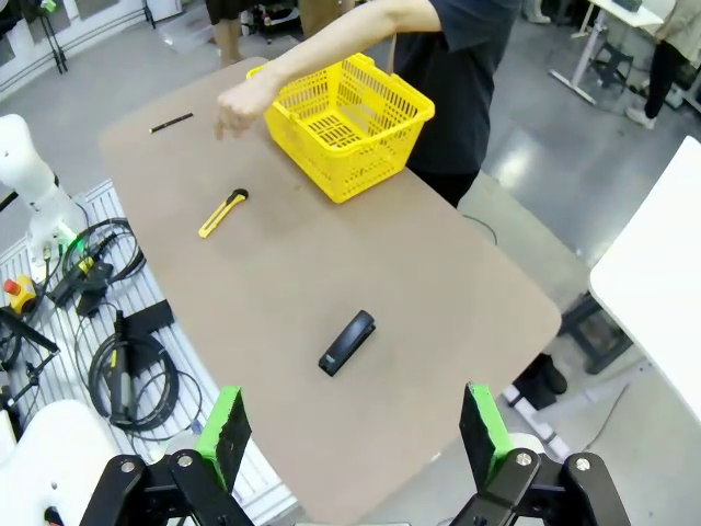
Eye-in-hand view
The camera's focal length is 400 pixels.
### Which has more distance from the camera: the point at (337, 251) or the point at (121, 93)?
the point at (121, 93)

### distance from the point at (673, 115) to the point at (62, 68)? No need to be exact. Don't use digits.
two hundred forty-three inches

### How much greater is the camera distance to the point at (673, 115) than to the point at (481, 158)? No need to be exact. Don't use digits.
seventy-two inches

### depth of the point at (119, 309)
No need to be exact. Don't use digits.
thirty-three inches

### i need the depth for the point at (404, 421)
No need to be exact. Don't use digits.
twenty-four inches

